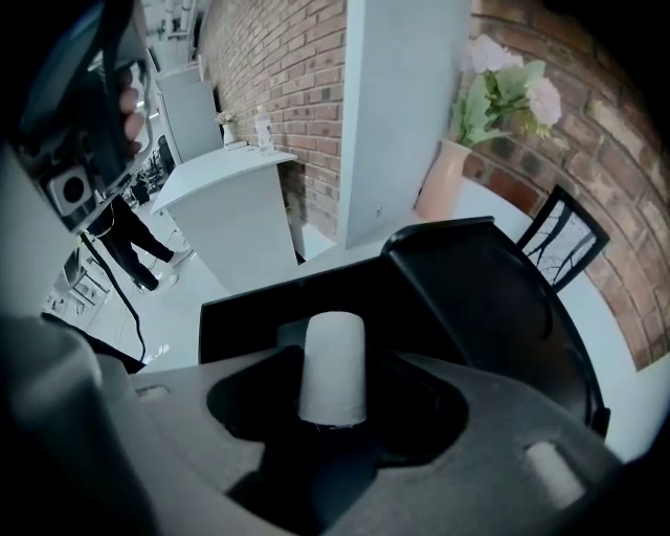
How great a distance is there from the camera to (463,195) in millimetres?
214

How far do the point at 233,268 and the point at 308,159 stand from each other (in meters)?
0.577

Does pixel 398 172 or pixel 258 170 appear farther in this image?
pixel 258 170

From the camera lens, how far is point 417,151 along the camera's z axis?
160 millimetres

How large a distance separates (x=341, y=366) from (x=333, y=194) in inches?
19.79

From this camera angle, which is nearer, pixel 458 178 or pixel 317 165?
pixel 458 178

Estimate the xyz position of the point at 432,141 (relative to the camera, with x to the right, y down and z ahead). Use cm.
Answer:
(13.6, -17.6, 16.6)

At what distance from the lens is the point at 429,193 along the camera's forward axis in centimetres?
21.6

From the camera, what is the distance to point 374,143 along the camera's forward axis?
0.121 meters

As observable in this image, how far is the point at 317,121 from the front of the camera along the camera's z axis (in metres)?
0.360

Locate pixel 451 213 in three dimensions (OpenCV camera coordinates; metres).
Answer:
(0.205, -0.097, 0.235)

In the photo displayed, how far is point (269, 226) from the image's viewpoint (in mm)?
641

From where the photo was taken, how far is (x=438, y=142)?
173 mm

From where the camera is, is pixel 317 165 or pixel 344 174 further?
pixel 317 165

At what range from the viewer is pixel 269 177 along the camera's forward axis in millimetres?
483

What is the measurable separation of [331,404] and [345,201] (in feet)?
0.528

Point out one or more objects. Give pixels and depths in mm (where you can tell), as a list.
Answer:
- small white cylinder [333, 370]: 75 mm
- open black box [461, 282]

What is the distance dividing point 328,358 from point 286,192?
0.748 metres
